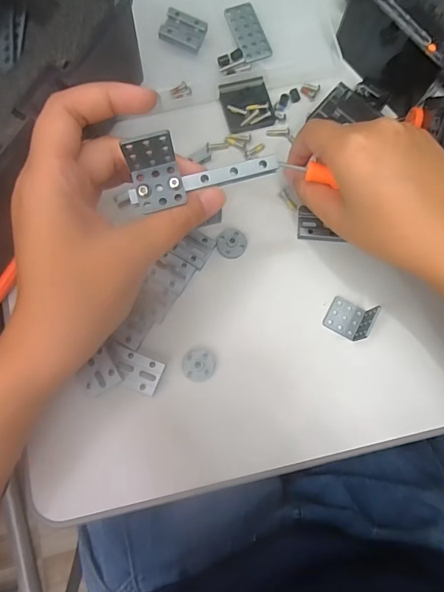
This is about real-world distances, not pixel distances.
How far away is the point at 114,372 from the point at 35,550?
0.755 metres

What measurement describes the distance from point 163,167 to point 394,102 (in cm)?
22.8

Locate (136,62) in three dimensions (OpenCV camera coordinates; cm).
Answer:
(-6.0, -16.3, 27.2)

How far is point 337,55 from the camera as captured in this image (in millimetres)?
315

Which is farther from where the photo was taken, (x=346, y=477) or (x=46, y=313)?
(x=346, y=477)

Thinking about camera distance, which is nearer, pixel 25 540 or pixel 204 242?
pixel 204 242

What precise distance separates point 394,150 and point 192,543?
381 mm

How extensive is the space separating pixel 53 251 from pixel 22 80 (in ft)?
0.368

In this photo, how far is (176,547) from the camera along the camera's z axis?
0.375 metres

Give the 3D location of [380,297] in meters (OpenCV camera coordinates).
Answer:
(0.116, 0.001, 0.281)

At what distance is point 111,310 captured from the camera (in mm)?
194

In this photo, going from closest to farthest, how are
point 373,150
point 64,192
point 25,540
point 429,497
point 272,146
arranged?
point 64,192 → point 373,150 → point 272,146 → point 429,497 → point 25,540

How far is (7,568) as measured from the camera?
0.813 metres

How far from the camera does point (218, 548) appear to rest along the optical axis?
370 mm

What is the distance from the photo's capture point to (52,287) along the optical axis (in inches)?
7.17

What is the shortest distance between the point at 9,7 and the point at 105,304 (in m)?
0.211

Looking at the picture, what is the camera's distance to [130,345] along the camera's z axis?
0.859 ft

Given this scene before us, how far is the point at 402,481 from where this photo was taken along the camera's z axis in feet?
1.283

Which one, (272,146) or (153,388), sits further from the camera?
(272,146)

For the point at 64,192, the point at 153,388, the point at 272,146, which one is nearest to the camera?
the point at 64,192

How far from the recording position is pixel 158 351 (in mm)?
269

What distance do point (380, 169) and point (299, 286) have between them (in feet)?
0.338

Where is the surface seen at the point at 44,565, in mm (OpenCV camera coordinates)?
(-357, 541, 776)
